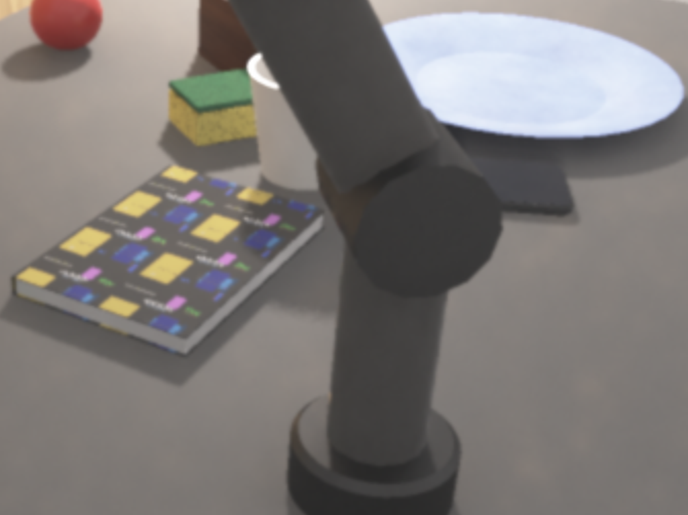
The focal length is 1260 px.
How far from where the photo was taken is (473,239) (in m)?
0.52

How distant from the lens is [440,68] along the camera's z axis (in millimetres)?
1099

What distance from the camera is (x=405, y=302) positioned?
54.0 centimetres

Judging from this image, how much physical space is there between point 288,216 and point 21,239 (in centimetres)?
17.5

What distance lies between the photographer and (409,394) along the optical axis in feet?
1.86

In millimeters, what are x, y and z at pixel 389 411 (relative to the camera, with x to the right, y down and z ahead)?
(20, 68, 568)

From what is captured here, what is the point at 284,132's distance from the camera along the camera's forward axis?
0.86 metres

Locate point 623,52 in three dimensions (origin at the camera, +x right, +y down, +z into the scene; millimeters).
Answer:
(239, -178, 1127)

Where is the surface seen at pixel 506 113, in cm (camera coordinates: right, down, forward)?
(12.8, -11.4, 102.4)

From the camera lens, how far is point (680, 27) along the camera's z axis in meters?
1.24

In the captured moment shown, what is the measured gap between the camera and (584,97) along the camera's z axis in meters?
1.06

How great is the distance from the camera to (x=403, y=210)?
50.4 centimetres

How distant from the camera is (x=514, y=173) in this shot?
0.92m
